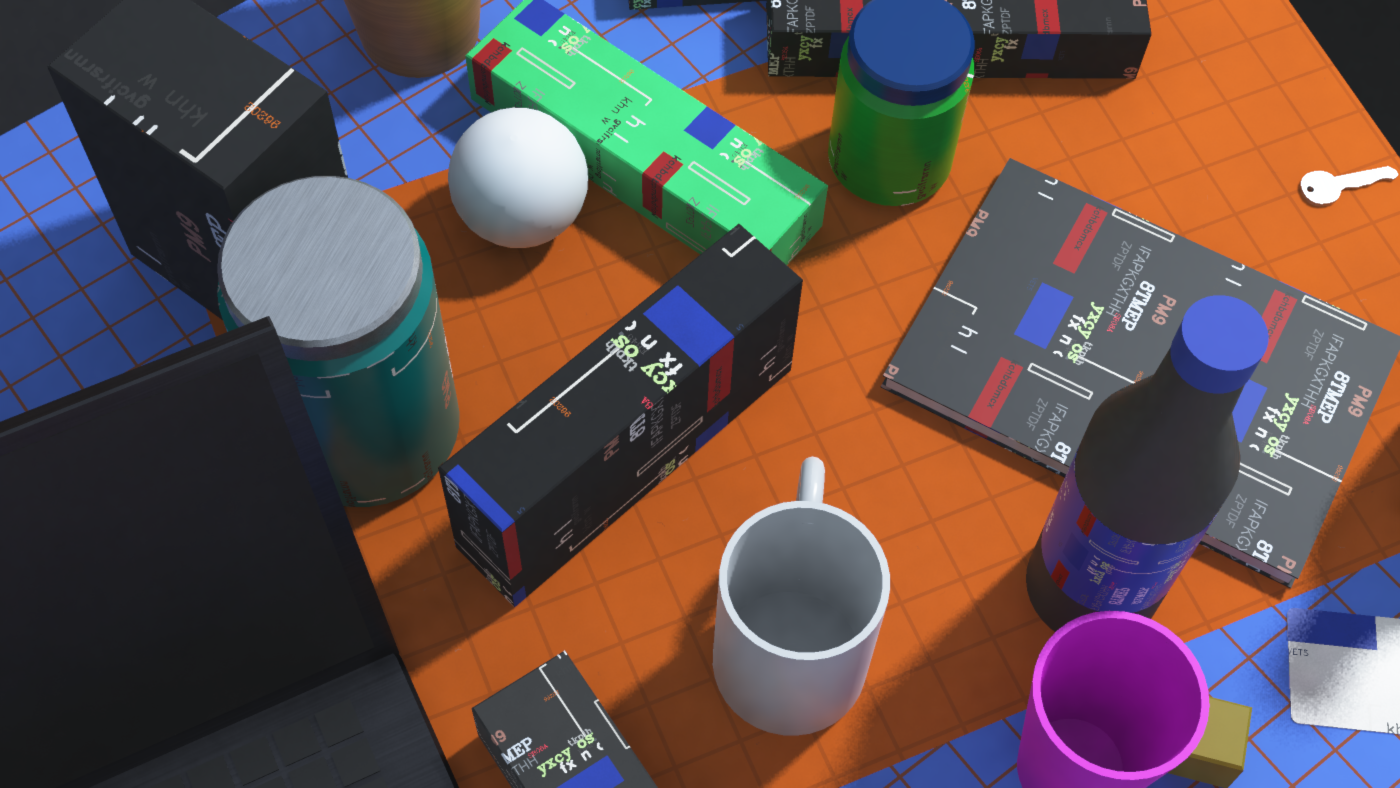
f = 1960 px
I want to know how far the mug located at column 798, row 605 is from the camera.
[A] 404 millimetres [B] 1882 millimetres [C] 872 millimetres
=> C
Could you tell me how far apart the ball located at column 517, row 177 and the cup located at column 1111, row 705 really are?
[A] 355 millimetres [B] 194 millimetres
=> A
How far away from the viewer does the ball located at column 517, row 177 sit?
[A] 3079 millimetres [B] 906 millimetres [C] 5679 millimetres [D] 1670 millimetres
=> B
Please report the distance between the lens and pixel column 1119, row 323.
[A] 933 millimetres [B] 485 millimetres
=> A
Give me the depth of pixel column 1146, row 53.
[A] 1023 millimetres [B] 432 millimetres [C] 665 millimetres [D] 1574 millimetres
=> A
